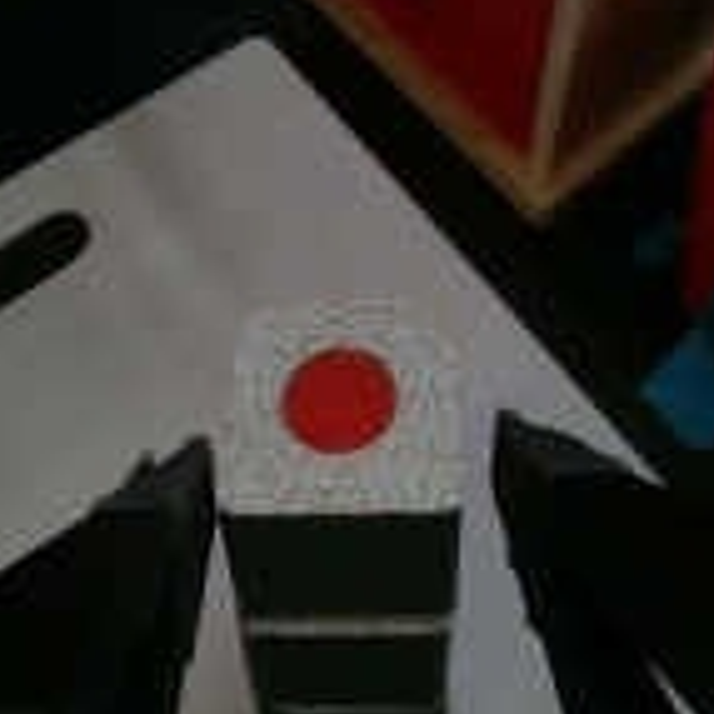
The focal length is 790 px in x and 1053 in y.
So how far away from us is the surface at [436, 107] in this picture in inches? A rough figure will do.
13 inches
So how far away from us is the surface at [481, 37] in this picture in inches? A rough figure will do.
12 inches
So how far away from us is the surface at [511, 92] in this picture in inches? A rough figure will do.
12 inches
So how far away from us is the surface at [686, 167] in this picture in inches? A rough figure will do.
12 inches
